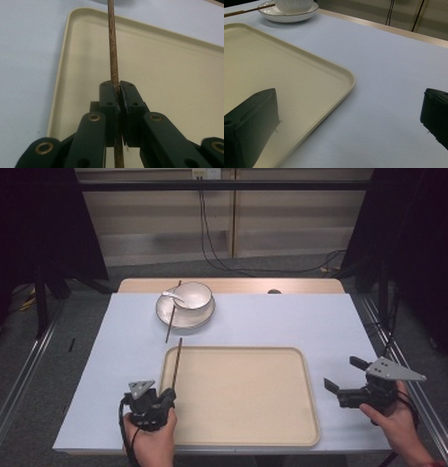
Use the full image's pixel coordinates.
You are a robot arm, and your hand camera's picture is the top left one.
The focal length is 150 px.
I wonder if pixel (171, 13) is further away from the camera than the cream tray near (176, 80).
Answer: Yes
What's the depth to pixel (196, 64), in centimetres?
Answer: 25.9 cm
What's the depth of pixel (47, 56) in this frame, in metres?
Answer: 0.161 m
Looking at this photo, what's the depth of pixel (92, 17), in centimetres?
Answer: 21.8 cm
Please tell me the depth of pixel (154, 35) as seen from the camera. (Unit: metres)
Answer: 0.255 m
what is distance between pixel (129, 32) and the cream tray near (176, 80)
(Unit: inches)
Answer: 3.9 in
